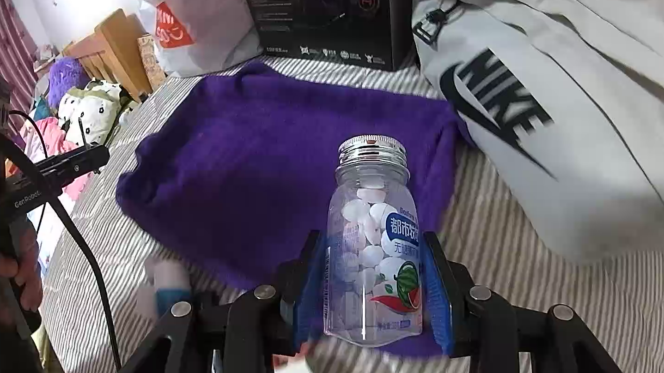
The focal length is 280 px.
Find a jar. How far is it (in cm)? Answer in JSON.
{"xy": [373, 263], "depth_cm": 8.9}
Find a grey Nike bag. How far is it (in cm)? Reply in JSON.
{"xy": [586, 80], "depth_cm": 13.4}
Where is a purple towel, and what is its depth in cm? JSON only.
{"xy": [232, 186], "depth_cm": 26.0}
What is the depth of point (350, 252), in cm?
9.4
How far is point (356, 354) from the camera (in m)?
0.172
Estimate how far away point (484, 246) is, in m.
0.212
